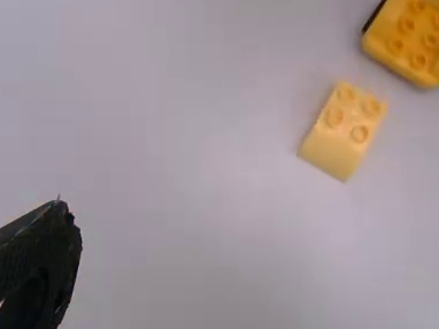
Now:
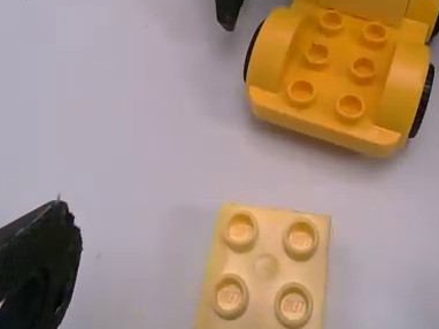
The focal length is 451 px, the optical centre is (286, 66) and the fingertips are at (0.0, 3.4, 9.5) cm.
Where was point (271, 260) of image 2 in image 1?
[356, 111]
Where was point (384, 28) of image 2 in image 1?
out of view
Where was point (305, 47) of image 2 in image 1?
[403, 20]
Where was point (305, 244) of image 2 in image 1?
[373, 111]
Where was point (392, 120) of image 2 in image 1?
[438, 73]
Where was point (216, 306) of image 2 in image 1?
[327, 120]
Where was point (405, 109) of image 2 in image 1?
out of view
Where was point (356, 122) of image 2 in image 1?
[420, 69]
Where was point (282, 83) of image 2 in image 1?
[388, 39]
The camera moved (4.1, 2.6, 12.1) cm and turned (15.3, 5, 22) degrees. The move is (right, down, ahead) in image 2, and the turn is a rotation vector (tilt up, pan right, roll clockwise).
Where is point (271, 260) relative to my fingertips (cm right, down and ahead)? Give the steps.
In image 1: (356, 111)
Lens distortion: small
With the camera's turn undone = (356, 111) rotated by (-15.3, -5, -22) degrees = (356, 211)
Disparity in x = 356 - 271 = 85 px
Pixels from centre = 356 - 286 = 70 px
Depth = (focal length * move right - pixels from centre * move ahead) / disparity = (451 * 4.1 - 70 * 12.1) / 85 = (1849.1 - 847) / 85 = 1002.1 / 85 = 11.8 cm
Right of the camera = (x - centre x) * depth / focal length = (271 - 286) * 11.8 / 451 = -0.4 cm
Down from the camera = (y - centre y) * depth / focal length = (260 - 66) * 11.8 / 451 = 5.1 cm
Offset = (right, down, depth) - fingertips = (-0.4, 5.1, 11.8) - (0.0, 3.4, 9.5) = (-0.4, 1.7, 2.3) cm
Between the fingers? no
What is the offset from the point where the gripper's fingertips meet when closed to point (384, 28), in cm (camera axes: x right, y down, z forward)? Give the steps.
In image 1: out of view, so can't triangulate
Depth by eye ≈ 15.7 cm
Right of the camera = (x - centre x) * depth / focal length = (384 - 286) * 15.7 / 451 = 3.4 cm
Down from the camera = (y - centre y) * depth / focal length = (28 - 66) * 15.7 / 451 = -1.3 cm
Offset = (right, down, depth) - fingertips = (3.4, -1.3, 15.7) - (0.0, 3.4, 9.5) = (3.4, -4.7, 6.2) cm
Between the fingers? no
